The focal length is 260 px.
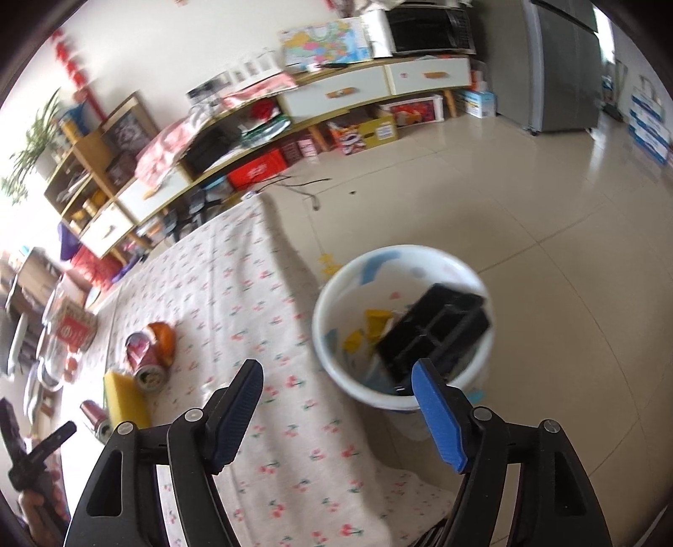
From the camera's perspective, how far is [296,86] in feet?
2.588

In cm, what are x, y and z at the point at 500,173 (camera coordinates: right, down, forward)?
(61.5, -46.4, 76.4)

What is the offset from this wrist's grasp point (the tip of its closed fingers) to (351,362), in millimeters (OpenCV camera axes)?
(16, 50, 201)

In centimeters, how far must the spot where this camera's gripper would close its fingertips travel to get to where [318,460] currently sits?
12.5

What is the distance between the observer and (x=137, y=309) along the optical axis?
15.31 inches

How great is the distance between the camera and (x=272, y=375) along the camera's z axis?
252 mm

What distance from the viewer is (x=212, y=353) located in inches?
11.09

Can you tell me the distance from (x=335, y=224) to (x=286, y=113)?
60.5 centimetres

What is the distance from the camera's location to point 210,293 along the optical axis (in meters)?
0.337

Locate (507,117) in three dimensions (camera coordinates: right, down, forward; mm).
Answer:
(993, -1049, 1005)

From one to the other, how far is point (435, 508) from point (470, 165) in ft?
3.481

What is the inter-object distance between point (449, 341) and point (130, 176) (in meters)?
1.478

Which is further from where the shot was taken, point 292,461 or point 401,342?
point 401,342

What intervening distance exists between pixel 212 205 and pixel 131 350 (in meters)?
1.003

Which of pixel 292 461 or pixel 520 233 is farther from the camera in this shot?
pixel 520 233

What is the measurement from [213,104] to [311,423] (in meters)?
1.228

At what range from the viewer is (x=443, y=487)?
37.1cm

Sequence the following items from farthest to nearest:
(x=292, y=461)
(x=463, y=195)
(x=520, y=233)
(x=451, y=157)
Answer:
(x=451, y=157), (x=463, y=195), (x=520, y=233), (x=292, y=461)

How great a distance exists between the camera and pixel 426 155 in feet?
3.026

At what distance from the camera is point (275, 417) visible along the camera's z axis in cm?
22.5

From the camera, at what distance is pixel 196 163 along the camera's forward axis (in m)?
0.977

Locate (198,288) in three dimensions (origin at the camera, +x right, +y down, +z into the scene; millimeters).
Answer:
(-211, -11, 352)

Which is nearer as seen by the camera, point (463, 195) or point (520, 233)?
point (520, 233)

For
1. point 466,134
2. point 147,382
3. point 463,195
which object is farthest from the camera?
point 466,134

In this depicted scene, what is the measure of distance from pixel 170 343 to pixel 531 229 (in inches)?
35.95

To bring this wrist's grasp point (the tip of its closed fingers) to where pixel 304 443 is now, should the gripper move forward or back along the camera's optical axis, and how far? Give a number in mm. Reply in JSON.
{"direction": "forward", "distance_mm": 76}

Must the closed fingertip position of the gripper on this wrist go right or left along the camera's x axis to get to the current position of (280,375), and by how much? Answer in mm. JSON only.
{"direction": "left", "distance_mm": 60}
